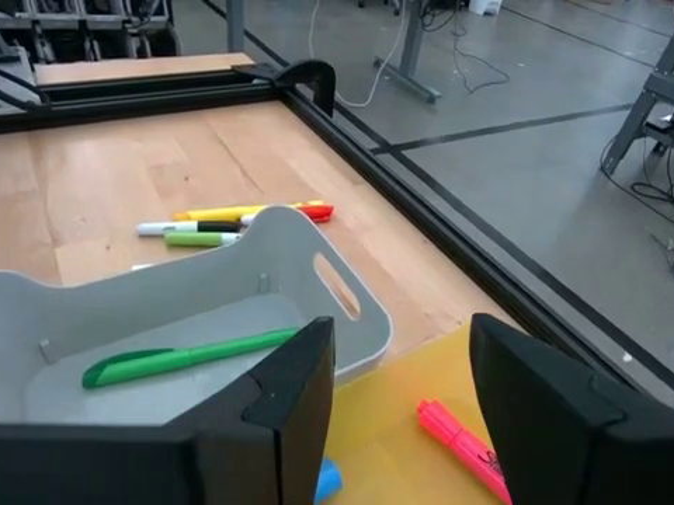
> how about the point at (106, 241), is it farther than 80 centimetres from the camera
no
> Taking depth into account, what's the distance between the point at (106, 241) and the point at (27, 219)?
7.4 centimetres
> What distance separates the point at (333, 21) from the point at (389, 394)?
415.2 centimetres
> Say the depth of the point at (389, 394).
25.7 centimetres
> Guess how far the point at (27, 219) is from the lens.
39.3 centimetres
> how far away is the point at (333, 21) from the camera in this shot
387.0 centimetres
